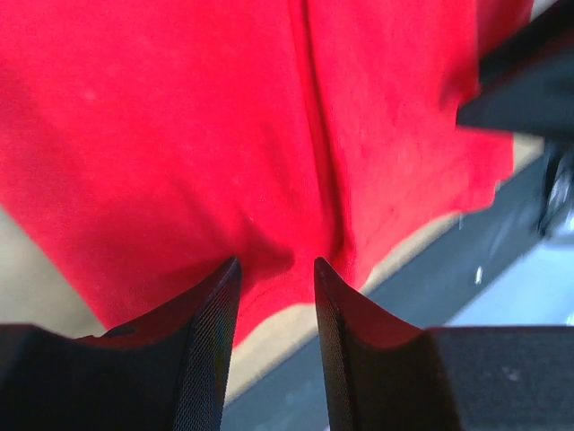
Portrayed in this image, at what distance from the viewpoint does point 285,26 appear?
106mm

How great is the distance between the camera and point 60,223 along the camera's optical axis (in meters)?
0.102

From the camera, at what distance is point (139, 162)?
0.105m

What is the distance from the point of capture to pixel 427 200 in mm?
196

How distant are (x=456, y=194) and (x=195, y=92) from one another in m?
0.166

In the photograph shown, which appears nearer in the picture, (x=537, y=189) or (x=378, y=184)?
(x=378, y=184)

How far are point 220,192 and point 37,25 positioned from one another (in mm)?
66

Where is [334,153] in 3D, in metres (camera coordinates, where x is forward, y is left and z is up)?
(0.142, -0.018, 0.027)

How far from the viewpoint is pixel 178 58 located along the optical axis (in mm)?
97

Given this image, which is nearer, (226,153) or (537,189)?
(226,153)

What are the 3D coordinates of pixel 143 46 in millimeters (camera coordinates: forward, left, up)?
(91, 38, 45)

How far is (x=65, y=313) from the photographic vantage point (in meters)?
0.120

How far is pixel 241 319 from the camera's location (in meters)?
0.161

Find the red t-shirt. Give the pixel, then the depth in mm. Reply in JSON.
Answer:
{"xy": [179, 135], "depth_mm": 108}

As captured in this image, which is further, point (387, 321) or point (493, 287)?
point (493, 287)

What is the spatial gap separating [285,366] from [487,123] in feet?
0.556

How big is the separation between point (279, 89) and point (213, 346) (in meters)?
0.082

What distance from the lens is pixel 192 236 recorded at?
5.02 inches
